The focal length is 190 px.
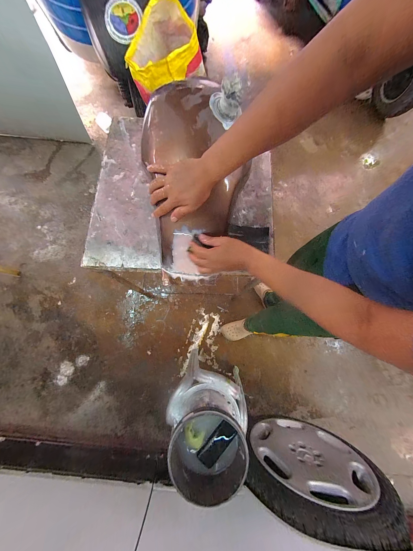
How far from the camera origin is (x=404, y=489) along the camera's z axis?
980 mm

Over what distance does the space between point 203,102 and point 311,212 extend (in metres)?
1.295

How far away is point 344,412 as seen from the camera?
110.6 centimetres

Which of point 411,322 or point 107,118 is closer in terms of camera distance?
point 411,322

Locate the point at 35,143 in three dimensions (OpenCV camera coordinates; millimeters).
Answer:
(-1349, -1044, 1488)

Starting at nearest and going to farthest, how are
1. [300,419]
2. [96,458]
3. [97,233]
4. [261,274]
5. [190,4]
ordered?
[261,274] → [97,233] → [96,458] → [300,419] → [190,4]

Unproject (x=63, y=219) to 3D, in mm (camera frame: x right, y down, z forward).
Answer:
(-1034, -404, 1364)

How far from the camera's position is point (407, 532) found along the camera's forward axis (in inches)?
22.10

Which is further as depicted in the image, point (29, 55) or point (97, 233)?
point (29, 55)

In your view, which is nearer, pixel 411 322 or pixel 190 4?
pixel 411 322

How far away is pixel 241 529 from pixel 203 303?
0.909 m

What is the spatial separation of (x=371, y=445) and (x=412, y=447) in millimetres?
273

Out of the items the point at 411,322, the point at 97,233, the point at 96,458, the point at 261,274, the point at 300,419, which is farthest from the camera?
the point at 300,419

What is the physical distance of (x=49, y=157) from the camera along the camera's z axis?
143.5 cm

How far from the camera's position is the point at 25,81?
116.1 cm

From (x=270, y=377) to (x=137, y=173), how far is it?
49.85 inches

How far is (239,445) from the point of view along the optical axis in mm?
595

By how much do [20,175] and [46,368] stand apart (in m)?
1.415

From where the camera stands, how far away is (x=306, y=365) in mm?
1181

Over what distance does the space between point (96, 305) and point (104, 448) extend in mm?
783

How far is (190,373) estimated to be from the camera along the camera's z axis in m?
0.846

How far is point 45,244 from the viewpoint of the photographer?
1341 mm

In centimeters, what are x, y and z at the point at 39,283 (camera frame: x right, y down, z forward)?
(-112.2, 5.2, 126.3)
